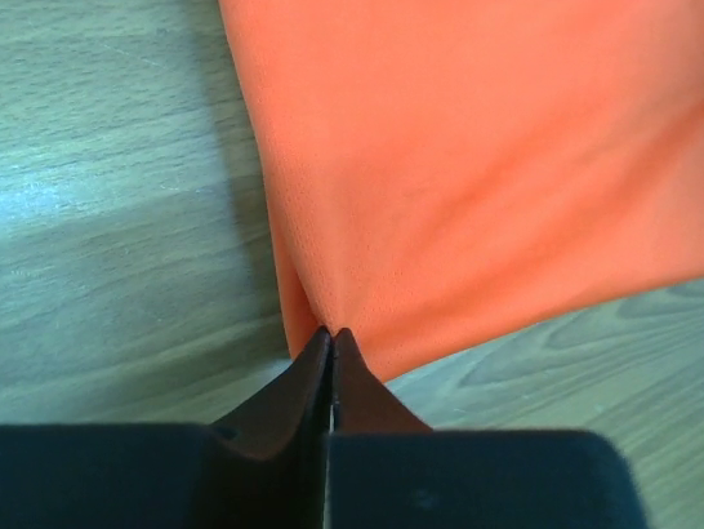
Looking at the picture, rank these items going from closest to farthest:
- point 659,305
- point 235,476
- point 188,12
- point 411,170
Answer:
point 235,476 < point 188,12 < point 411,170 < point 659,305

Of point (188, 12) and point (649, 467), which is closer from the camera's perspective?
point (188, 12)

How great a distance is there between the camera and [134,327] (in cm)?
15.4

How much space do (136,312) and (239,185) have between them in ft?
0.17

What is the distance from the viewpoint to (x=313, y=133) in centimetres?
16.5

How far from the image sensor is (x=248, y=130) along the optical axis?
164 millimetres

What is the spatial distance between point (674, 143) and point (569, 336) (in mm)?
99

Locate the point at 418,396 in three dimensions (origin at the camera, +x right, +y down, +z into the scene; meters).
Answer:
(0.026, 0.051, 0.194)

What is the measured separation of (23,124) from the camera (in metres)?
0.14

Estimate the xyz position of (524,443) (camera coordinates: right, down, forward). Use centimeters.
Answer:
(1.1, 1.2, 3.2)

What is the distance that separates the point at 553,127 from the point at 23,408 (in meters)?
0.21

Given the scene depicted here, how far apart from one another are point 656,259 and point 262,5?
0.20 metres

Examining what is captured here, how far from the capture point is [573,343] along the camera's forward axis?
22.4 centimetres

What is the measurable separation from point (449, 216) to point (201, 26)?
10.3cm

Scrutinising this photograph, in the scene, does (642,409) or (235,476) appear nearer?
(235,476)

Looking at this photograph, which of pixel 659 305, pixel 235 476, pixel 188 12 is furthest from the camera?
pixel 659 305

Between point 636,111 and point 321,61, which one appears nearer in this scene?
point 321,61

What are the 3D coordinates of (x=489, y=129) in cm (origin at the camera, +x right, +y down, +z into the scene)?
(5.2, -5.1, 19.0)

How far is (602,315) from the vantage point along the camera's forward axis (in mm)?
230

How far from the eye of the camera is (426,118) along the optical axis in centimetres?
18.1

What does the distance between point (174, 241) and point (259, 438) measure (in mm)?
100

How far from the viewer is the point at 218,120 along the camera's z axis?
160 millimetres

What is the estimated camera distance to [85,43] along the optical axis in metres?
0.14
